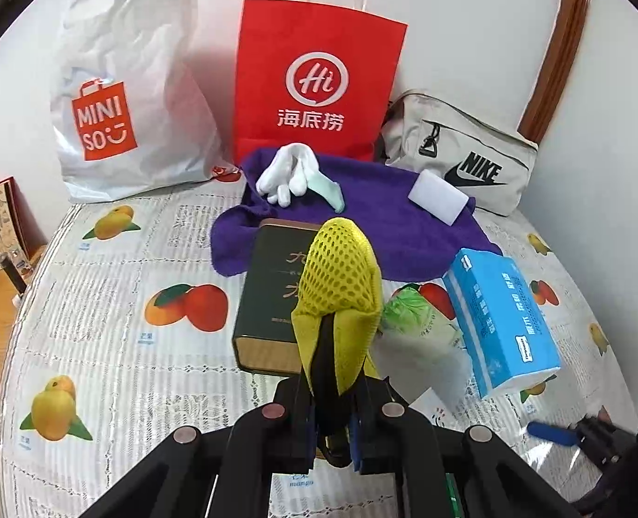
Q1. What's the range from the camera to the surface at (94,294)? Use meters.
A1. 0.227 m.

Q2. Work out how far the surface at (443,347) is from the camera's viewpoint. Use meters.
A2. 0.227 m.

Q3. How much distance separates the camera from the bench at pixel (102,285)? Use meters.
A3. 0.236 m.

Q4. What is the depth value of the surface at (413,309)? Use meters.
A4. 0.255 m.

